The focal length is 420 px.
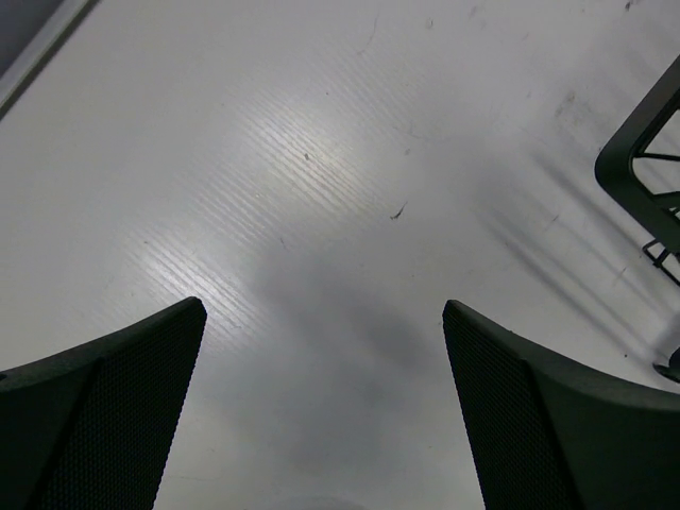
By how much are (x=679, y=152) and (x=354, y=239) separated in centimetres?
23.1

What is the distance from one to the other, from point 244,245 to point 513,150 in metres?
0.188

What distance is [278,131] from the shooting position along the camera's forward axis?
0.265m

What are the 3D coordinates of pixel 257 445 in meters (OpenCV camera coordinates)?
(-0.055, 0.127, 0.280)

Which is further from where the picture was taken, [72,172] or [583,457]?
[72,172]

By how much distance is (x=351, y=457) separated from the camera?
0.934 ft

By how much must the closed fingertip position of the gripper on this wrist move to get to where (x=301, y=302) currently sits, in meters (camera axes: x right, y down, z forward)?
(-0.019, 0.012, 0.125)

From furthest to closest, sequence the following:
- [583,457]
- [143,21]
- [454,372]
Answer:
[143,21]
[454,372]
[583,457]

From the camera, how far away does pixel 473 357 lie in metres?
0.116

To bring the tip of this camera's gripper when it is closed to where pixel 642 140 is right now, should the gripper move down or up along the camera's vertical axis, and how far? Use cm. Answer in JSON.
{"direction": "up", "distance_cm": 5.9}

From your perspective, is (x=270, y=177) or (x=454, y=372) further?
(x=270, y=177)

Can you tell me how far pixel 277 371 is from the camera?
277 mm

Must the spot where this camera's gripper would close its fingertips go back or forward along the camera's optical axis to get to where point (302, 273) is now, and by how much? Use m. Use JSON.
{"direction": "forward", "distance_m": 0.123}

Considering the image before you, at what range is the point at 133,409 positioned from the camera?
10.2 centimetres

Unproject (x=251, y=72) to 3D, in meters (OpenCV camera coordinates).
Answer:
(-0.055, -0.117, 0.261)

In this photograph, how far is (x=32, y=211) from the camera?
0.258m

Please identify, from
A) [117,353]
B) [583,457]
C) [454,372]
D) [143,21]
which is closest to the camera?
[583,457]

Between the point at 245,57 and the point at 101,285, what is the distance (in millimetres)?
171

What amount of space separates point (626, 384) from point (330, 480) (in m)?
0.253

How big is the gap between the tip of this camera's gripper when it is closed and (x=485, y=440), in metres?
0.068

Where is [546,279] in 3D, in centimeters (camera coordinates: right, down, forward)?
(14.3, 1.5, 28.4)

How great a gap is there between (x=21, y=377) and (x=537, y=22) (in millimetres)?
323

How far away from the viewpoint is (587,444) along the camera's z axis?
61mm

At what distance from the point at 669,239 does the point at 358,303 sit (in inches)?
6.63

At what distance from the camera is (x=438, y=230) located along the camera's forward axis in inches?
10.88

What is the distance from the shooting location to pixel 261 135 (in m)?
0.264
